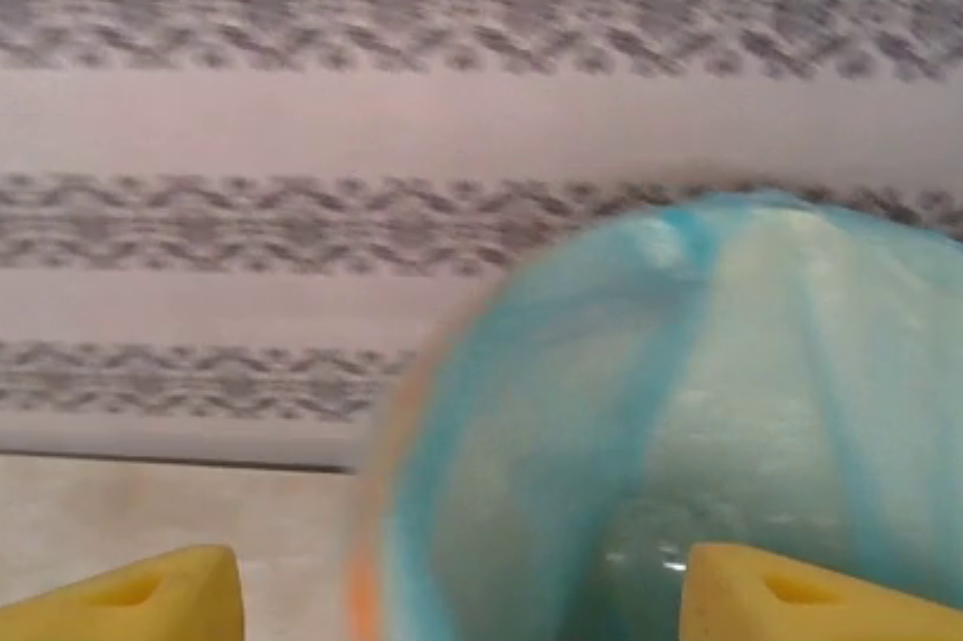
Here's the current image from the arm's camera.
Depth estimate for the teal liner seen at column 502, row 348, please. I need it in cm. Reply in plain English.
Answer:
Estimated at 31.7 cm.
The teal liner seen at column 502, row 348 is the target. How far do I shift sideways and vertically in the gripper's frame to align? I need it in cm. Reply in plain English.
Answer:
It's 1.6 cm right and 9.9 cm down in the gripper's frame.
